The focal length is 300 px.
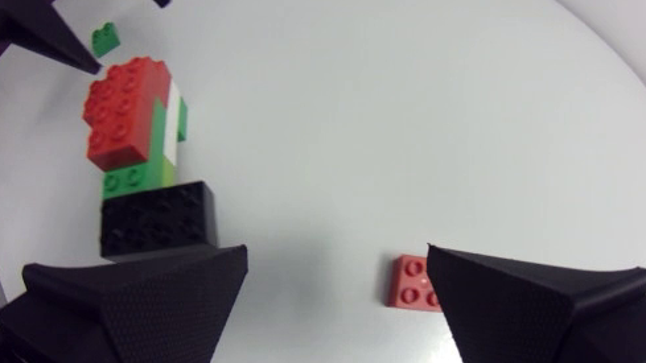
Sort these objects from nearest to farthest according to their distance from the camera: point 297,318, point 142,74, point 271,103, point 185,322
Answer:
1. point 185,322
2. point 142,74
3. point 297,318
4. point 271,103

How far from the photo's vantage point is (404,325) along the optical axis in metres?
0.164

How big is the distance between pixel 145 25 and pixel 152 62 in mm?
190

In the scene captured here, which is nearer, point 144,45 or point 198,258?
point 198,258

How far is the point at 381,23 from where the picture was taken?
0.271 metres

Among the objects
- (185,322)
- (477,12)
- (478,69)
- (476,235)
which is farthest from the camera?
(477,12)

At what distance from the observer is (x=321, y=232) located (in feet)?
0.612

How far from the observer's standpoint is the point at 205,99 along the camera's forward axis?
0.738 feet

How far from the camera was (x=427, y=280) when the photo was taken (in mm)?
157

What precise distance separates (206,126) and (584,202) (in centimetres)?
33.6

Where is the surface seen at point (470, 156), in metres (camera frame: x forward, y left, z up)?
(0.212, -0.114, 0.019)

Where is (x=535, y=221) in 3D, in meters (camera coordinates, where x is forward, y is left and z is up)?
(0.192, -0.166, -0.032)

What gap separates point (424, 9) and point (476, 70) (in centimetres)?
10.1

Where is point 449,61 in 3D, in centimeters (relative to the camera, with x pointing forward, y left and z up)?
(25.4, -12.0, 11.6)

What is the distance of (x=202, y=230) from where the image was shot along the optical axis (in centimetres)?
12.8

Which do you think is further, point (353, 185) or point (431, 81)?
point (431, 81)

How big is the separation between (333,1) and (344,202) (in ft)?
0.740

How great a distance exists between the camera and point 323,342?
0.159 metres

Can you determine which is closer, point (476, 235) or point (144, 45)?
point (476, 235)

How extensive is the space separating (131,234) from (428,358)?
0.181 meters

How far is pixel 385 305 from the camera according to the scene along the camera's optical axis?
0.169m

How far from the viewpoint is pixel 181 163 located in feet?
0.663

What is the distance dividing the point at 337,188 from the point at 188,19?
25.0cm
